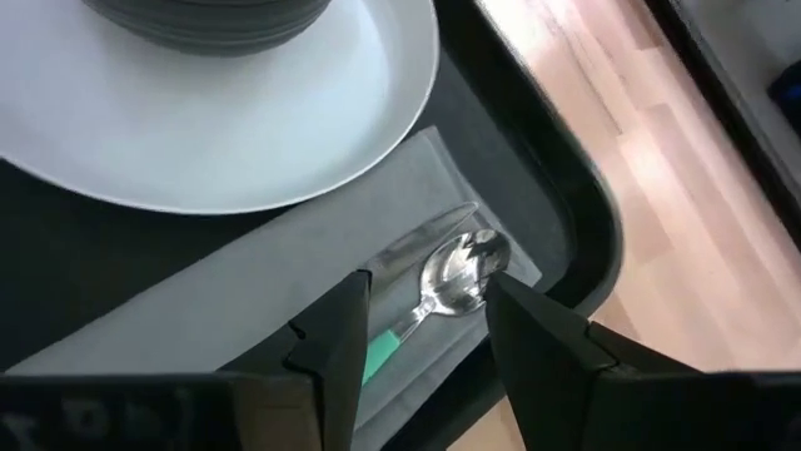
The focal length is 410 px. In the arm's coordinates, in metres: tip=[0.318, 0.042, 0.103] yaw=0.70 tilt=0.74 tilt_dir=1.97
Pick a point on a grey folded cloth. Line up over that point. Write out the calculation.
Grey folded cloth: pixel (225, 312)
Where the gripper would land: (363, 328)
Error right in the picture ~ -0.066 m
Error up in the picture ~ 0.006 m
Picture right, in the arm's axes = (cos(yaw), sin(yaw)) = (cos(0.70), sin(0.70)) = (0.765, 0.644)
Picture up, in the arm's axes = (-sin(yaw), cos(yaw)) = (-0.644, 0.765)
Move = error right * picture right + error up * picture up = -0.066 * (0.765, 0.644) + 0.006 * (-0.644, 0.765) = (-0.054, -0.038) m
Goal = tip + move = (0.318, 0.042) + (-0.054, -0.038) = (0.264, 0.004) m
Length of the move = sqrt((-0.054)**2 + (-0.038)**2) = 0.066 m
Already lined up (within 0.02 m)? 0.066 >= 0.02, so no
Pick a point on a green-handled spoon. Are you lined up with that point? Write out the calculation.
Green-handled spoon: pixel (457, 272)
Where the gripper would land: (363, 328)
Error right in the picture ~ 0.054 m
Error up in the picture ~ 0.033 m
Picture right, in the arm's axes = (cos(yaw), sin(yaw)) = (cos(0.70), sin(0.70)) = (0.765, 0.644)
Picture up, in the arm's axes = (-sin(yaw), cos(yaw)) = (-0.644, 0.765)
Move = error right * picture right + error up * picture up = 0.054 * (0.765, 0.644) + 0.033 * (-0.644, 0.765) = (0.020, 0.060) m
Goal = tip + move = (0.318, 0.042) + (0.020, 0.060) = (0.338, 0.102) m
Length of the move = sqrt(0.020**2 + 0.060**2) = 0.063 m
Lined up (within 0.02 m)? 0.063 >= 0.02, so no
